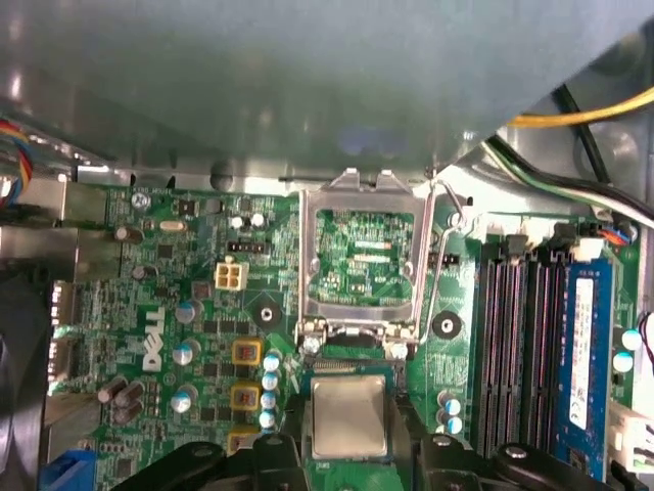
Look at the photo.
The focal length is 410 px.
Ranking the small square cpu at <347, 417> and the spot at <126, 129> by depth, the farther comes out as the small square cpu at <347, 417>.
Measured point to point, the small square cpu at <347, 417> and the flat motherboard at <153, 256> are 104 millimetres apart.
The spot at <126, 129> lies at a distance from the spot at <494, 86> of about 99 millimetres.
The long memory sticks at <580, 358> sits 149 millimetres from the camera.
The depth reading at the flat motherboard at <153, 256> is 170 millimetres.
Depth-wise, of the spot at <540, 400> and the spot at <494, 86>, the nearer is the spot at <494, 86>.
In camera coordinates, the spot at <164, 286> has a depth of 170 millimetres.
